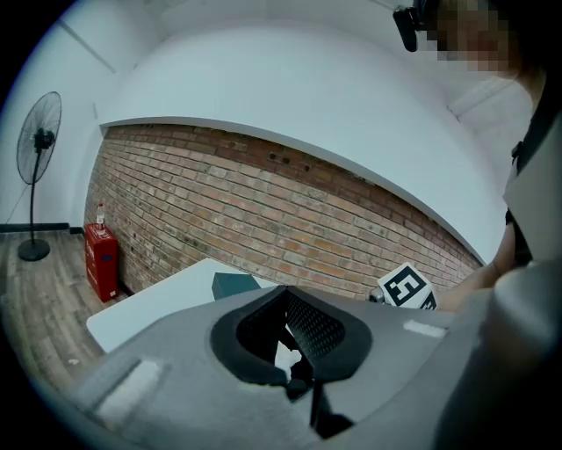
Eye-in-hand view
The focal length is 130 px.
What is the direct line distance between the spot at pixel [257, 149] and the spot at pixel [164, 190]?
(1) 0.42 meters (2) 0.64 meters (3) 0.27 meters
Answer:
2
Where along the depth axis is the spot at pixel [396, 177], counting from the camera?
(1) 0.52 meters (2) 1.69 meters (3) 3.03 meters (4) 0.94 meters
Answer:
1
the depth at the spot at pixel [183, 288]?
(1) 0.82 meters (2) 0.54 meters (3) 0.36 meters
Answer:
3
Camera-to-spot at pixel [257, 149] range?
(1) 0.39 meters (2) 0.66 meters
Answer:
2
